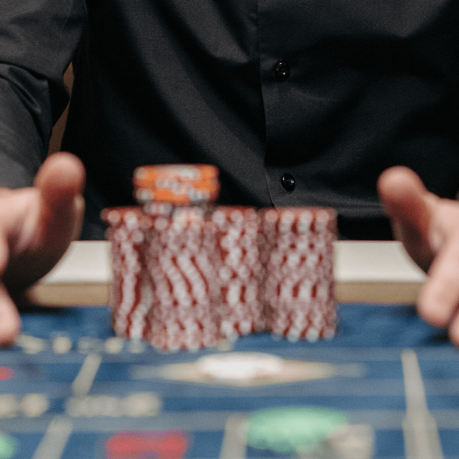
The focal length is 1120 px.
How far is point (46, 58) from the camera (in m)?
0.829
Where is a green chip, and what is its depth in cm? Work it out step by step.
Location: (292, 428)
Edge pixels: (247, 433), (348, 421)
Span in the image = √((348 − 247)² + (433 − 421)²) = 102 px
Physical span ≈ 4.0 cm
Depth = focal length × physical span ÷ span in the image = 1120 × 4.0 ÷ 102 = 43.9 cm
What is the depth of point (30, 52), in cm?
81.3
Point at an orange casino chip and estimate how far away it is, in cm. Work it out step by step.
Location: (176, 183)
Edge pixels: (133, 184), (218, 183)
Span in the image = √((218 − 133)² + (184 − 183)²) = 85 px
Physical span ≈ 4.2 cm
Depth = focal length × physical span ÷ span in the image = 1120 × 4.2 ÷ 85 = 55.3 cm
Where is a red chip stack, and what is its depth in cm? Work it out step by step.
Location: (216, 264)
Edge pixels: (112, 246), (332, 285)
Span in the image = √((332 − 112)² + (285 − 246)²) = 223 px
Physical span ≈ 11.0 cm
Depth = focal length × physical span ÷ span in the image = 1120 × 11.0 ÷ 223 = 55.2 cm
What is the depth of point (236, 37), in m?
0.888
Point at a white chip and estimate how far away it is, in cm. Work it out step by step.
Location: (240, 365)
Edge pixels: (196, 366), (282, 364)
Span in the image = √((282 − 196)² + (366 − 364)²) = 86 px
Physical span ≈ 3.9 cm
Depth = focal length × physical span ÷ span in the image = 1120 × 3.9 ÷ 86 = 50.8 cm
